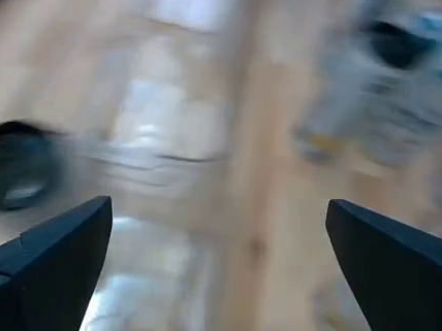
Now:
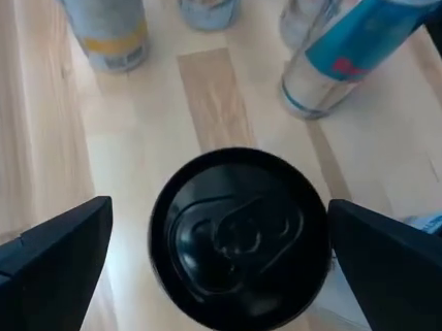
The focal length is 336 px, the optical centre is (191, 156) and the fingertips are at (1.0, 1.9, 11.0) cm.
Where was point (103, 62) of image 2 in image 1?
[308, 150]
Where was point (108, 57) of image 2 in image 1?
[313, 149]
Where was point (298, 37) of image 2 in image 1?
out of view
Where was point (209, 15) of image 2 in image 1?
[387, 154]
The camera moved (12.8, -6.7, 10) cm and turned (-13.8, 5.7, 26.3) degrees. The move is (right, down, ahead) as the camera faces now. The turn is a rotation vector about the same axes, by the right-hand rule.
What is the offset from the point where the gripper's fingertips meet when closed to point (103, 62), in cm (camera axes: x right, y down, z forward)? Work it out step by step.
In image 1: (308, 150)
Lens distortion: small
Corrected for the turn = (308, 150) rotated by (13.8, -5.7, -26.3) degrees = (244, 25)
Shift in x = 244 - 103 = 141 px
Pixels from centre = 244 - 191 = 53 px
Depth = (focal length * move right - pixels from centre * move ahead) / shift = (336 * 12.8 - 53 * 10) / 141 = (4300.8 - 530) / 141 = 3770.8 / 141 = 26.7 cm
Right of the camera = (x - centre x) * depth / focal length = (103 - 191) * 26.7 / 336 = -7.0 cm
Down from the camera = (y - centre y) * depth / focal length = (62 - 156) * 26.7 / 336 = -7.5 cm
From the fingertips = (right, down, depth) - fingertips = (-7.0, -7.5, 26.7) - (1.0, 1.9, 11.0) = (-8.0, -9.4, 15.7) cm
Between the fingers? no
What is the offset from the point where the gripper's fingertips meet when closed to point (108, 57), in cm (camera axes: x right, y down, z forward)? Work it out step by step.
In image 1: (313, 149)
Lens distortion: small
Corrected for the turn = (313, 149) rotated by (13.8, -5.7, -26.3) degrees = (248, 22)
Shift in x = 248 - 108 = 140 px
Pixels from centre = 248 - 191 = 57 px
Depth = (focal length * move right - pixels from centre * move ahead) / shift = (336 * 12.8 - 57 * 10) / 140 = (4300.8 - 570) / 140 = 3730.8 / 140 = 26.6 cm
Right of the camera ≈ -6.5 cm
Down from the camera ≈ -8.0 cm
From the fingertips = (right, down, depth) - fingertips = (-6.5, -8.0, 26.6) - (1.0, 1.9, 11.0) = (-7.5, -9.9, 15.6) cm
Between the fingers? no
